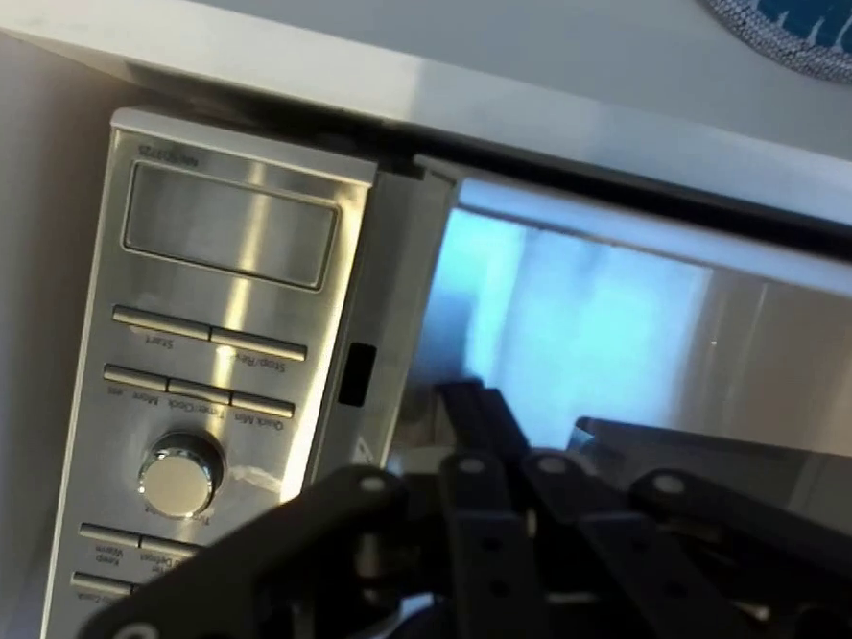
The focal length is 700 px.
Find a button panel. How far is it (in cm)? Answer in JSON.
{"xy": [227, 226], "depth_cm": 22.9}
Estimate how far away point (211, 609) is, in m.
0.090
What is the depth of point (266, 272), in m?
0.233
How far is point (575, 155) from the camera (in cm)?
22.3
